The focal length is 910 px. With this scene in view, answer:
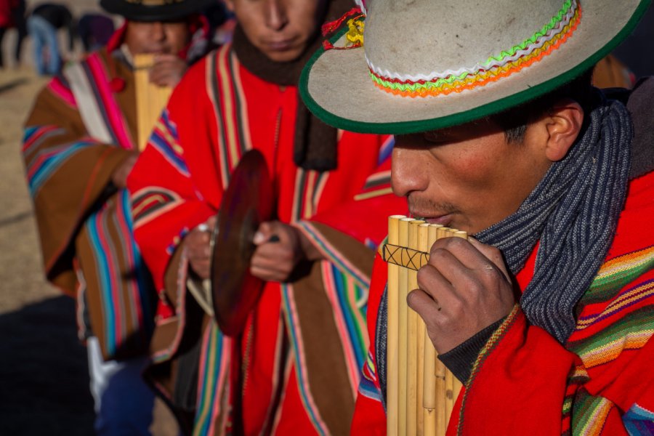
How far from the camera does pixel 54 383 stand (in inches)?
234

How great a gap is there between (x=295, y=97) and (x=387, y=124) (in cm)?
172

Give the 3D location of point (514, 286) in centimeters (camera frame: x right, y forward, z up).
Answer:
(41, 200, -15)

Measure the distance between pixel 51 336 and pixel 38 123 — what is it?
2447 mm

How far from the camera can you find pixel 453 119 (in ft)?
5.69

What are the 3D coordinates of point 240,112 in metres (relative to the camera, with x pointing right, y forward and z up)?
(-0.34, 3.57, 0.41)

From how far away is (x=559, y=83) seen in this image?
5.59 feet

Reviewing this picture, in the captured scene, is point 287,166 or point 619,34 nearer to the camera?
point 619,34

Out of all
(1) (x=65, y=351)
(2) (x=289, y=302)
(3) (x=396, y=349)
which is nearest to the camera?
(3) (x=396, y=349)

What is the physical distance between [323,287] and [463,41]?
68.0 inches

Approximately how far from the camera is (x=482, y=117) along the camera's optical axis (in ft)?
5.85

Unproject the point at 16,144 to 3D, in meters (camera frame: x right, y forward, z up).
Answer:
(-4.51, 13.15, 1.06)

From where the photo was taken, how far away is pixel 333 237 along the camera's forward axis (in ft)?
10.6

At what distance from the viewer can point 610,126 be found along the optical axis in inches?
76.7

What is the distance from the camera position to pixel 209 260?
3.12 m

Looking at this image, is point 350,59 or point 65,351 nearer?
point 350,59

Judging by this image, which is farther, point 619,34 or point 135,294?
point 135,294

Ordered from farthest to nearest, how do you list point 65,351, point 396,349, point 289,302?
point 65,351, point 289,302, point 396,349

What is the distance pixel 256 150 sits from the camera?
3260mm

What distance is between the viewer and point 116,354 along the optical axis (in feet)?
14.2

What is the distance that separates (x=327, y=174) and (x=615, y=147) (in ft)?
5.52

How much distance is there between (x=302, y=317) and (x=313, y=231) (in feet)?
1.04

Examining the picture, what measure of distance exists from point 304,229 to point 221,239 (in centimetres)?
39
